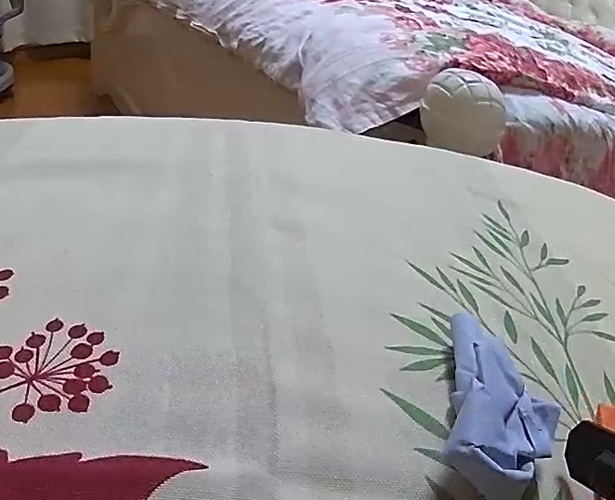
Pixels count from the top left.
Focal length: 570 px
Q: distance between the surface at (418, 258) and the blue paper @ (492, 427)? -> Approximately 0.111 metres
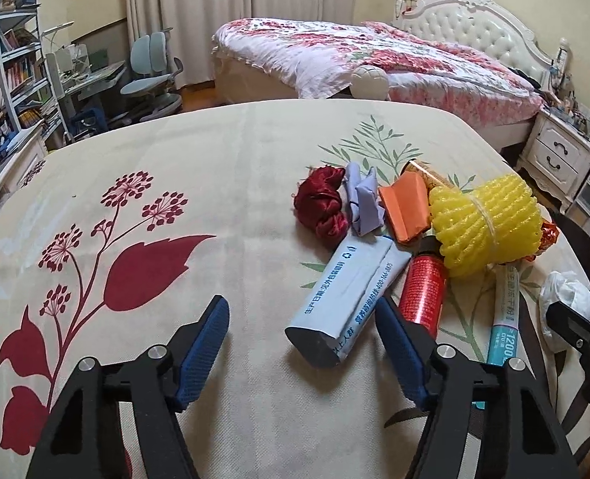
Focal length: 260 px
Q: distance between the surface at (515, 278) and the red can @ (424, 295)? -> Approximately 0.081 metres
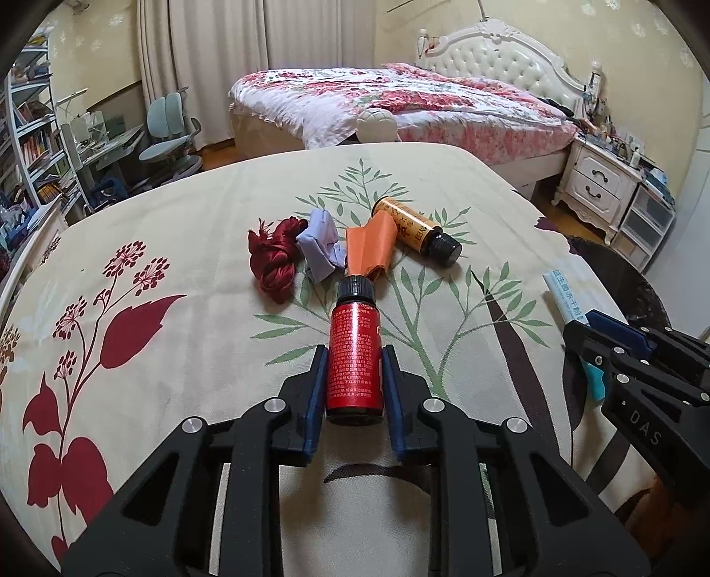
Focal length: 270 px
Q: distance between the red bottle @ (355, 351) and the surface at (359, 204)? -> Approximately 0.162 metres
